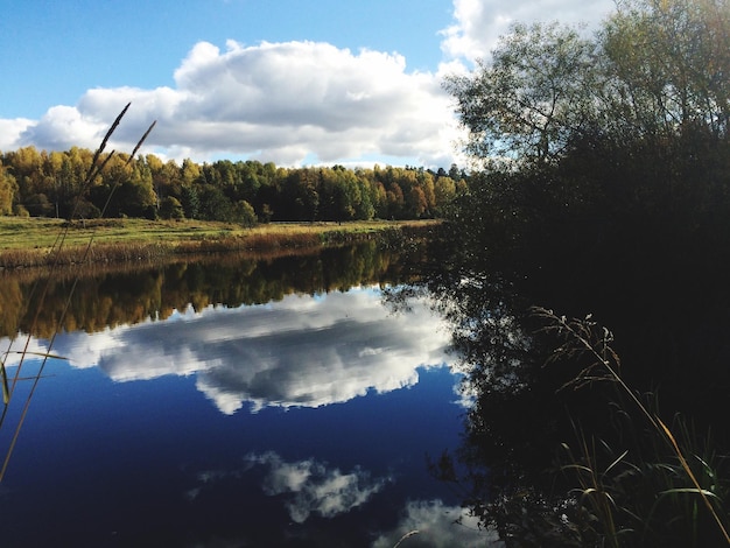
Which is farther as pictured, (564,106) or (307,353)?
(564,106)

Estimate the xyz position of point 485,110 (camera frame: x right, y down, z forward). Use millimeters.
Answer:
(4298, -5835, 18578)

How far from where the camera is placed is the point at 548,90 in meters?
17.5

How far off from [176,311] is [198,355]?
23.3 feet

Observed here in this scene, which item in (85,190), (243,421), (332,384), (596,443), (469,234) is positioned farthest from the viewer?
(469,234)

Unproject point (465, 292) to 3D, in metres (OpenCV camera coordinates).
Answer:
(3.64, 0.65, 18.84)

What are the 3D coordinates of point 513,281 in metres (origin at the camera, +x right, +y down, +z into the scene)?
(3.89, 0.20, 13.65)

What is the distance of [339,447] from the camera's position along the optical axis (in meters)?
7.82

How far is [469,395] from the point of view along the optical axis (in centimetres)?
969

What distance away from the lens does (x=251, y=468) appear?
285 inches

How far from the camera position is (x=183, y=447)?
802 centimetres

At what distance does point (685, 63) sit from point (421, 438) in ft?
32.2

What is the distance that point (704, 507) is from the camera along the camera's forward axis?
3404 mm

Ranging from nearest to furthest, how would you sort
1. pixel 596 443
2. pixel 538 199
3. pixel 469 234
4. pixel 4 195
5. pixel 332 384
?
pixel 596 443 < pixel 332 384 < pixel 538 199 < pixel 469 234 < pixel 4 195

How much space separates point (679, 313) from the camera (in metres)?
9.43

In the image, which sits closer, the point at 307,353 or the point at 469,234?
the point at 307,353

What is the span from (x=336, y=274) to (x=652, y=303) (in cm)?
2144

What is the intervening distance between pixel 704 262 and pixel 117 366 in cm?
1267

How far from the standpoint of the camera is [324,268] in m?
33.2

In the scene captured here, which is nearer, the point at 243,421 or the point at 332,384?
the point at 243,421

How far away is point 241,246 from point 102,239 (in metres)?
12.3

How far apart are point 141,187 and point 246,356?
70.3 m

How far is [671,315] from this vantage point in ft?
31.0
